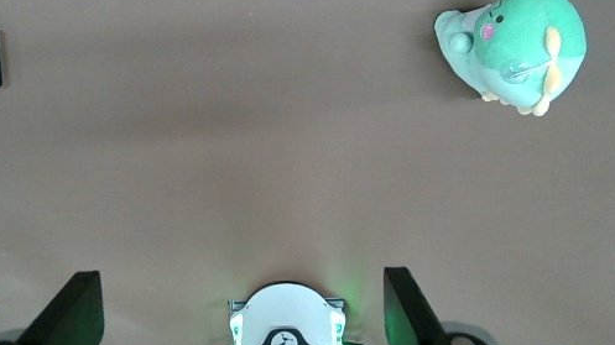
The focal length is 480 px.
[request] what is distance of the toy near (x=515, y=48) to the camera
[reply] 46.3 centimetres.
[request] Which way and how far, horizontally and vertically, to line the fingers up with the toy near (x=515, y=48)?
[reply] Right by 24.7 centimetres / up by 7.8 centimetres.
